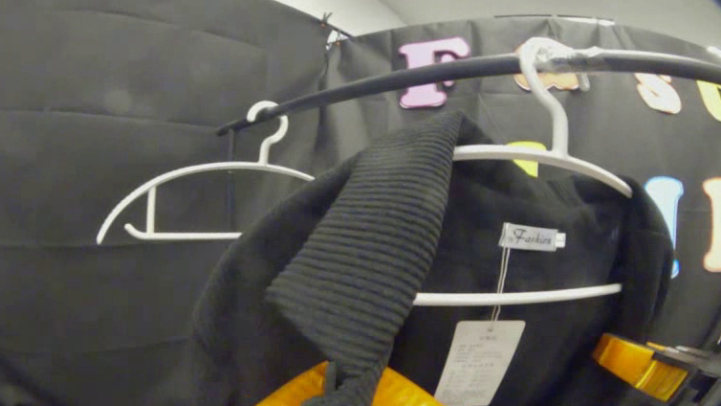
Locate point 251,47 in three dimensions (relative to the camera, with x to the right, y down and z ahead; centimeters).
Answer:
(-40.0, -67.6, 96.9)

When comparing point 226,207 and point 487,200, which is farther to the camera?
point 226,207

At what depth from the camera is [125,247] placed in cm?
64.9

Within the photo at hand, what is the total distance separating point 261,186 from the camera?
3.289 ft

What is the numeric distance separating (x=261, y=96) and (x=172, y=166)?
1.454ft

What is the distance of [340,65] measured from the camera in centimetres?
124.7

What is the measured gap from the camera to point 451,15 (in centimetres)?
240.3

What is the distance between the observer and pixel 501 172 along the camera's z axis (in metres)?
0.176

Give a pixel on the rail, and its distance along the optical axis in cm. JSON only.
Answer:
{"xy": [402, 82], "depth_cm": 24.1}

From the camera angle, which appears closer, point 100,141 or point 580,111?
point 100,141

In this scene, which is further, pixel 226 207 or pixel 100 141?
pixel 226 207

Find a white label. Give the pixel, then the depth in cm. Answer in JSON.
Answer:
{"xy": [532, 237], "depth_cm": 17.5}

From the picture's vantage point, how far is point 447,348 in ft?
0.559

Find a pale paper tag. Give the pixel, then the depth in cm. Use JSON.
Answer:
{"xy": [478, 362], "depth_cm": 16.8}

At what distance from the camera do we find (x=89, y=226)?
21.95 inches

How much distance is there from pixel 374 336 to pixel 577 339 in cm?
19.2

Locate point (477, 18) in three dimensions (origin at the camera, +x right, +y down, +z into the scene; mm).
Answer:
(487, -844, 960)

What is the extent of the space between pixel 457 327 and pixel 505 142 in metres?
0.879

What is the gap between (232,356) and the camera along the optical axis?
0.137 metres

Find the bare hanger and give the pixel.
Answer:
(189, 186)

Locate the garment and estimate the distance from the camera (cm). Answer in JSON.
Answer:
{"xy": [352, 282], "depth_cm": 9.1}

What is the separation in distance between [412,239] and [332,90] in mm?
239
